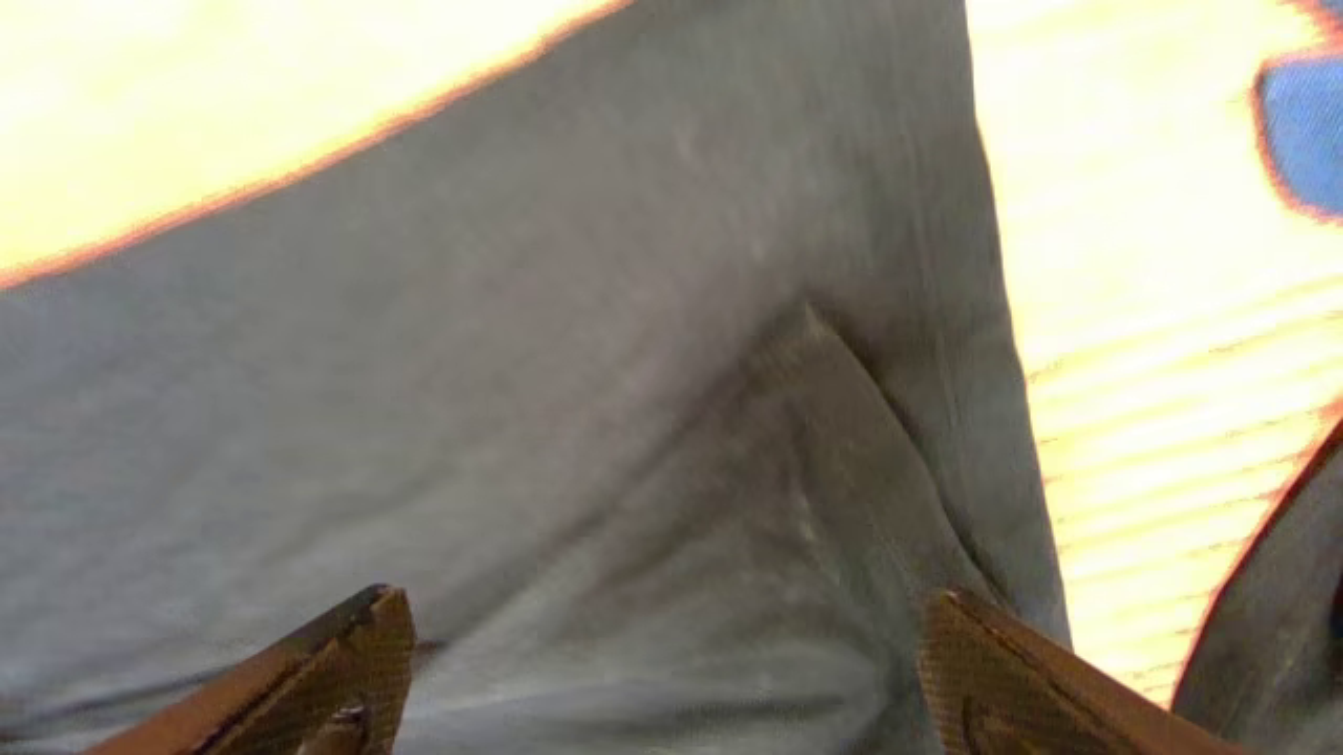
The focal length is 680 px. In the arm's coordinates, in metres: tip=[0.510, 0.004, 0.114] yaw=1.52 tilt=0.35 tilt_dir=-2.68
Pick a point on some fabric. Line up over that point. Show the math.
Fabric: pixel (422, 380)
Spot straight below the gripper: (735, 444)
Error right in the picture: about -0.105 m
Error up in the picture: about 0.017 m
Picture right, in the arm's axes = (cos(yaw), sin(yaw)) = (cos(1.52), sin(1.52)) = (0.051, 0.999)
Picture up, in the arm's axes = (-sin(yaw), cos(yaw)) = (-0.999, 0.051)
Move = error right * picture right + error up * picture up = -0.105 * (0.051, 0.999) + 0.017 * (-0.999, 0.051) = (-0.022, -0.104) m
Target = tip + move = (0.510, 0.004) + (-0.022, -0.104) = (0.488, -0.100) m
Distance to move = sqrt((-0.022)^2 + (-0.104)^2) = 0.106 m
Lined up to begin with (within 0.02 m)? 0.106 >= 0.02, so no
